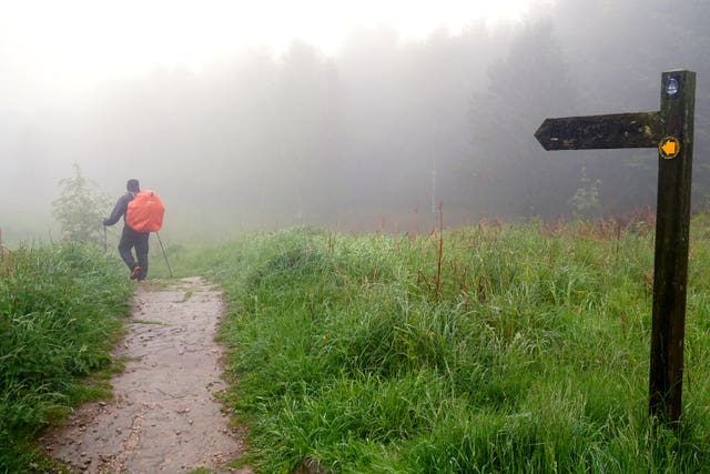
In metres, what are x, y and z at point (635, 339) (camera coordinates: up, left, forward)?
(-0.86, -2.36, 4.20)

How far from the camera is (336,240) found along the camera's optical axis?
862 centimetres

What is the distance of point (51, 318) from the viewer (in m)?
4.81

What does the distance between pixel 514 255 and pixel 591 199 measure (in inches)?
845

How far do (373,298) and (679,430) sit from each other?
2.65m

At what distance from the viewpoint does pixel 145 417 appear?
13.4 feet

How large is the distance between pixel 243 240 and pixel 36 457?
975 cm

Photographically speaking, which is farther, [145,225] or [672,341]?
[145,225]

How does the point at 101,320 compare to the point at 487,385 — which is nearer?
the point at 487,385

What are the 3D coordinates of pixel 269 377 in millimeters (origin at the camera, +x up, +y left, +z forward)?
(-1230, 750, 4355)

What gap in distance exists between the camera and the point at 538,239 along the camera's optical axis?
7.56 metres

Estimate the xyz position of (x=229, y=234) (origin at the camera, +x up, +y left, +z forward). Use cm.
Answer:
(10, 548, 2172)

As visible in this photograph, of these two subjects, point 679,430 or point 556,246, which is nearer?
point 679,430

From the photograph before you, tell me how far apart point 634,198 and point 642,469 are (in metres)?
32.6

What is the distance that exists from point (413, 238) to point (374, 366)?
4344 millimetres

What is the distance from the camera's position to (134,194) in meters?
10.5

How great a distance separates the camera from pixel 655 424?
2.77 meters

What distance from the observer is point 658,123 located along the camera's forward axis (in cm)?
263

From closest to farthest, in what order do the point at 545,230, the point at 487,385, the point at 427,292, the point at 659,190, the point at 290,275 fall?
the point at 659,190 → the point at 487,385 → the point at 427,292 → the point at 290,275 → the point at 545,230

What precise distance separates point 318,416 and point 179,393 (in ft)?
5.89

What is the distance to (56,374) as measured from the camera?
4.26 m

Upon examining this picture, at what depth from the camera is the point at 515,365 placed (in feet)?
12.0

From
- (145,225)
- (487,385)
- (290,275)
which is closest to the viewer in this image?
(487,385)
